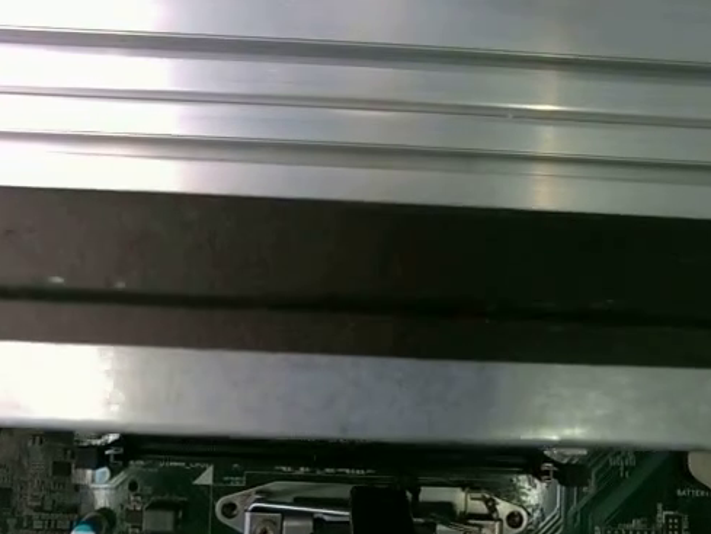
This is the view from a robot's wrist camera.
The ribbed tabletop at pixel (346, 58) or the surface at (570, 469): which one is farther away from the camera?
The ribbed tabletop at pixel (346, 58).
Let me know the depth of the surface at (637, 163). (Unit: mm)
230 mm.
How far is the surface at (326, 112) from where the picture was taken (mm)?
224 mm.
Checking: how far is the surface at (698, 83) from my camera right now (mm)?
228 mm.
Does the surface at (211, 477) lie farther from the camera than the surface at (633, 54)?
No.
Give me the depth of the surface at (210, 165). (Unit: mm)
221 mm.
